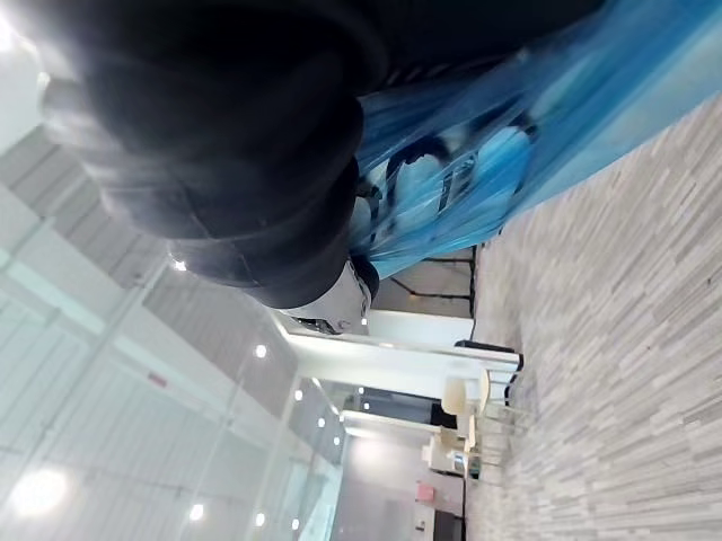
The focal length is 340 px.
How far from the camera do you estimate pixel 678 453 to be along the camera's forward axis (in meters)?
1.112

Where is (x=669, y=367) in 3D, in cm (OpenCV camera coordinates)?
(114.4, 31.0, 120.2)

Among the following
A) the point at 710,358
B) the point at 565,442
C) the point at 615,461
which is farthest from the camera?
the point at 565,442

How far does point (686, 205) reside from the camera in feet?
3.866

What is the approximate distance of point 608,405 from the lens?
1.615 metres

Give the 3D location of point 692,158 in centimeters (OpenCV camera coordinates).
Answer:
(119.0, -43.2, 115.9)

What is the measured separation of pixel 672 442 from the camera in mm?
1145

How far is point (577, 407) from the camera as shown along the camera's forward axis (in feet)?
6.440

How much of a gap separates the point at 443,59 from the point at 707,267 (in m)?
1.326

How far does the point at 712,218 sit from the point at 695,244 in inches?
4.12

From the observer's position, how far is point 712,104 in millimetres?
1070

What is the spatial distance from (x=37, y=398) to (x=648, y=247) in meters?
4.017

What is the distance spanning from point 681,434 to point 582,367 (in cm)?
84.8

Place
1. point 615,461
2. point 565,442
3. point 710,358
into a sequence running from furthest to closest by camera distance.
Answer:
point 565,442 > point 615,461 > point 710,358

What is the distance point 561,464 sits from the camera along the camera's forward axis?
2126 mm

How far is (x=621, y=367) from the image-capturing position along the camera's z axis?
4.997 feet

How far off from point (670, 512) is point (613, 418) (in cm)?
48.5

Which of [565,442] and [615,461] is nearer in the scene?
[615,461]

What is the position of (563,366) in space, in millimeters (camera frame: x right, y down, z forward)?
(1378, 552, 2199)

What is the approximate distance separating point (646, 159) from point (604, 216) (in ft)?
1.349

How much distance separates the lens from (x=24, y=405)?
253.2 centimetres

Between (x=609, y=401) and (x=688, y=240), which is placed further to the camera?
(x=609, y=401)

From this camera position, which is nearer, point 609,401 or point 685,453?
point 685,453
